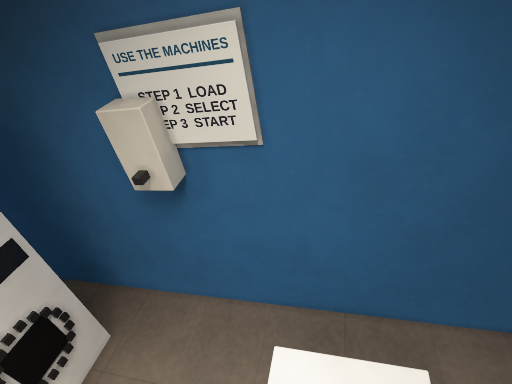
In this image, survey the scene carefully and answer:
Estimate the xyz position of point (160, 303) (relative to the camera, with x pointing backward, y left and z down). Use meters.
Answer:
(-2.714, 0.881, 1.028)

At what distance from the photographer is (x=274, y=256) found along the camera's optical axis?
6.974 feet

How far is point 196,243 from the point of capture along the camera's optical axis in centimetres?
224.7

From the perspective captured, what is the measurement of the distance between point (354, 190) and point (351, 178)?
0.271 feet

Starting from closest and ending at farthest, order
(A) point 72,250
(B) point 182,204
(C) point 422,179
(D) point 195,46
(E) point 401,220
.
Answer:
(D) point 195,46, (C) point 422,179, (E) point 401,220, (B) point 182,204, (A) point 72,250

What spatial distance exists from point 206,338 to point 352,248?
1.39 metres

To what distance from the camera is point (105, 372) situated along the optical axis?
7.498 feet

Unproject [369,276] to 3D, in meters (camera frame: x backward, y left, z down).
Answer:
(-2.020, -0.779, 0.580)

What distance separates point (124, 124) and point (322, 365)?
151.6cm

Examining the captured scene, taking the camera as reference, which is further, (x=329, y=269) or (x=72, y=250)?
(x=72, y=250)

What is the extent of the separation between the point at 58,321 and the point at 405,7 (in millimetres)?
2688

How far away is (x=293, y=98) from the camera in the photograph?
1.39 metres

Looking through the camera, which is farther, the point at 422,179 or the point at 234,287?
the point at 234,287

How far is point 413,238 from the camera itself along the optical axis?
173.1 cm

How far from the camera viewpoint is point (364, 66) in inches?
48.68

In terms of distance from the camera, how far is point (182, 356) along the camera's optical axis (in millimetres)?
2285

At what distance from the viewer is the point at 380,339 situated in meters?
2.14

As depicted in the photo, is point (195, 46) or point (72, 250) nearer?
point (195, 46)

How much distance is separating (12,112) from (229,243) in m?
1.64

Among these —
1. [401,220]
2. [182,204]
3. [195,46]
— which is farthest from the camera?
[182,204]

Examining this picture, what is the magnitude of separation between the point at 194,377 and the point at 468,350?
6.280 ft

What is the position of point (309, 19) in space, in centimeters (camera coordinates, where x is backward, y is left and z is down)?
(-118.0, -21.4, -69.2)

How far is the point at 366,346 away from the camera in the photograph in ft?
6.96
